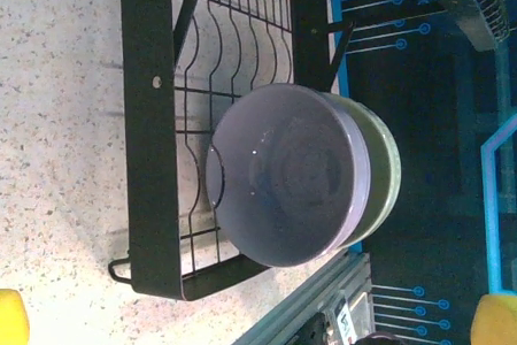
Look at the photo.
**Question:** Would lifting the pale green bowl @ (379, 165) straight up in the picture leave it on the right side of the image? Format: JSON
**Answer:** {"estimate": "yes"}

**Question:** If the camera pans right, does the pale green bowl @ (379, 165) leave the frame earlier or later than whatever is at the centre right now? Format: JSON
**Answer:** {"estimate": "later"}

